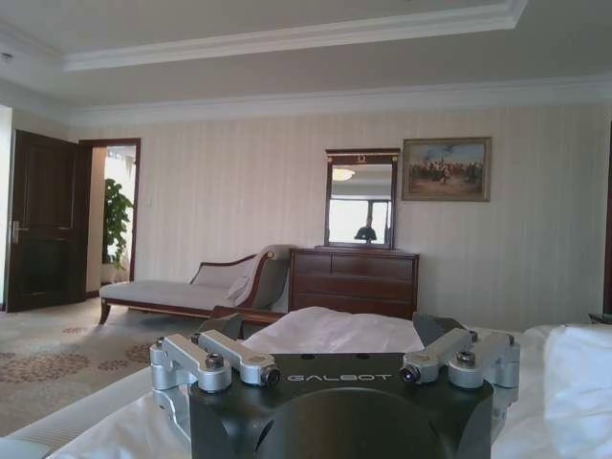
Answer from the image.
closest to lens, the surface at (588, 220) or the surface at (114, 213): The surface at (588, 220)
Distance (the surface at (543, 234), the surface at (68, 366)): 3.88 meters
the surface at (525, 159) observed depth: 3.33 meters
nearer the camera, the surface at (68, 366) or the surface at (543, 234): The surface at (68, 366)
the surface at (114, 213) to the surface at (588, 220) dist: 5.26 meters
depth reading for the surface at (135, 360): 2.75 meters
